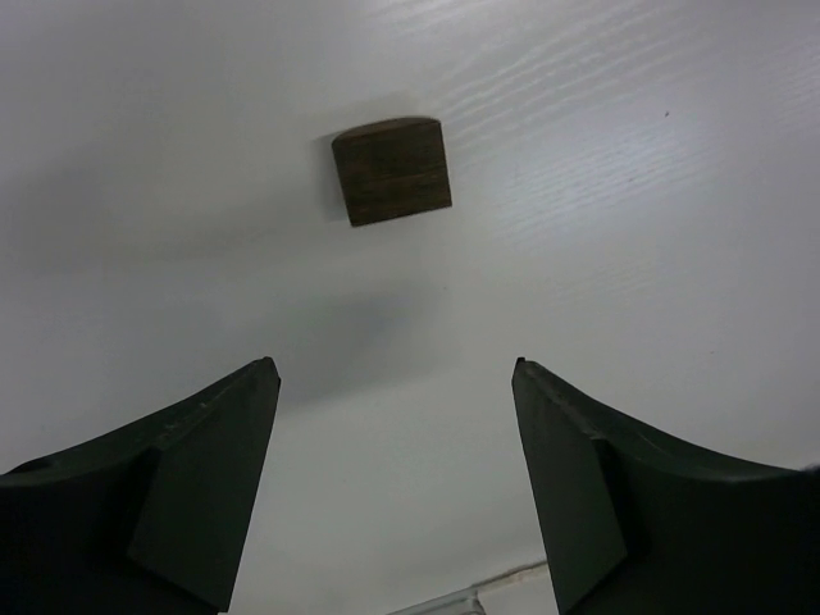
Quick check: width of the small dark cube in m?
0.035m
